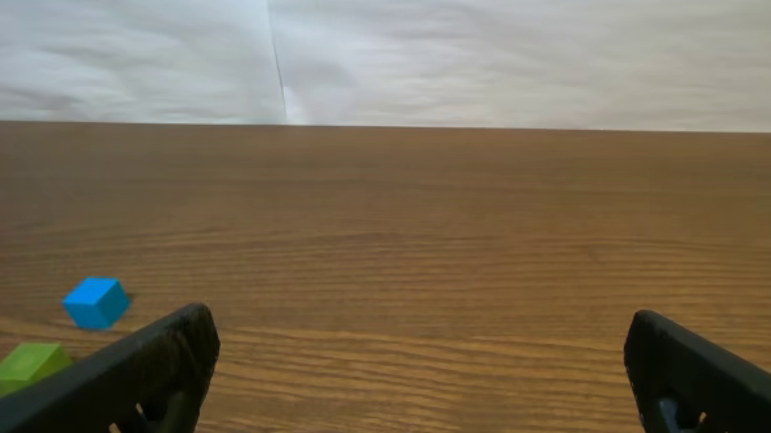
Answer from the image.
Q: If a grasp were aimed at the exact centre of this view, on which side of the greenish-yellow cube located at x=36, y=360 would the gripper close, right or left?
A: right
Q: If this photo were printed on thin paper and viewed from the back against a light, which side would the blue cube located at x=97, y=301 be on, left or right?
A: right
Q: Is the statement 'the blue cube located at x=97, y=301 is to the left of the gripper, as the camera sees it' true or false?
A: true
